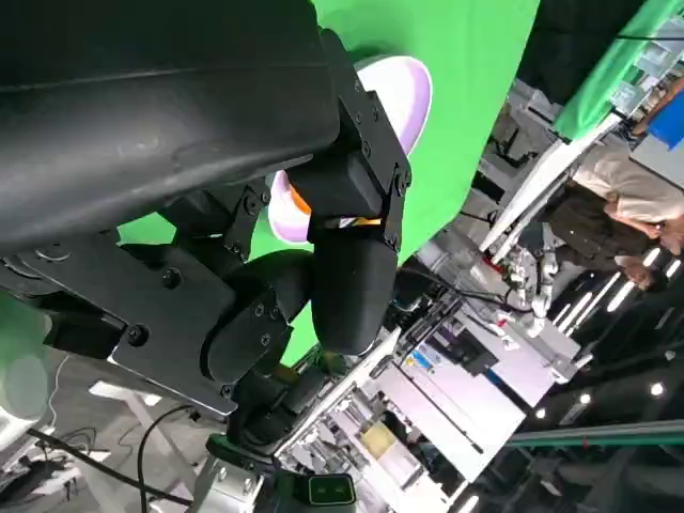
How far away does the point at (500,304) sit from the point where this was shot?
about 270.0 cm
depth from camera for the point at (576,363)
about 306.8 cm
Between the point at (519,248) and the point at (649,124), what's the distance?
about 197.0 cm
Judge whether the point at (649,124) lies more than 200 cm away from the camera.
no
